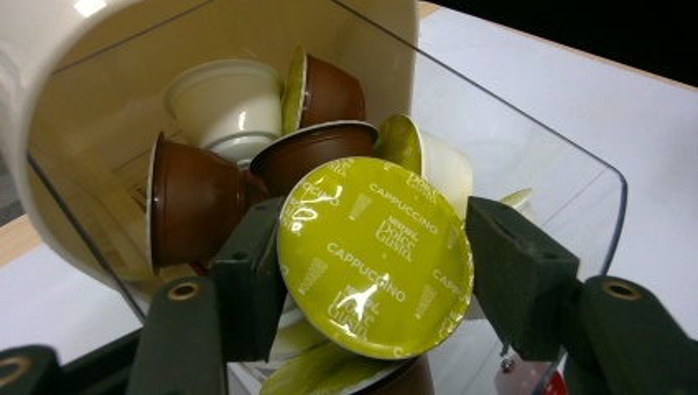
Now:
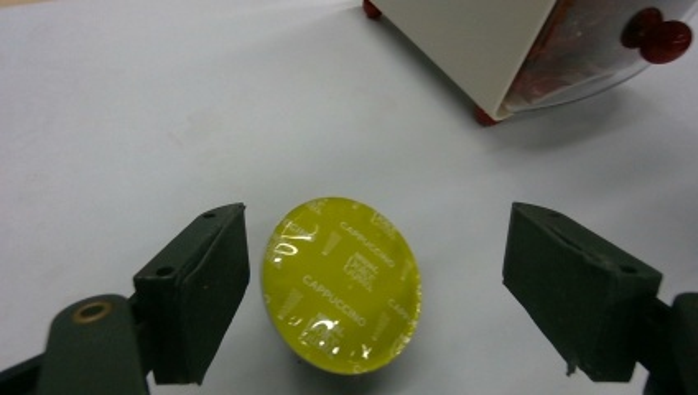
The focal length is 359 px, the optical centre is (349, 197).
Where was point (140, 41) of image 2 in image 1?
out of view
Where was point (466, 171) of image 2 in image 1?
out of view
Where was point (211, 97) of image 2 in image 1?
out of view
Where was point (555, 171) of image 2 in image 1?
out of view
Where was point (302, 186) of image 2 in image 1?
out of view
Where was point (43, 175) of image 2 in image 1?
out of view
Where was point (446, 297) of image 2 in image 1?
out of view
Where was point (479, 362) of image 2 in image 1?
out of view
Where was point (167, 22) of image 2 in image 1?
out of view
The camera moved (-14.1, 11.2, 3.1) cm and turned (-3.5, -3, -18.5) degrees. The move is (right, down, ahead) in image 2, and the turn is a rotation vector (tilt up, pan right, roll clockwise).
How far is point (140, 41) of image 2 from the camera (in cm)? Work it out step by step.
Match in image 1: out of view, so can't triangulate
Depth: about 22.4 cm
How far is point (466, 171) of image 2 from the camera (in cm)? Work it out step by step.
Match in image 1: out of view, so can't triangulate
Depth: about 18.1 cm
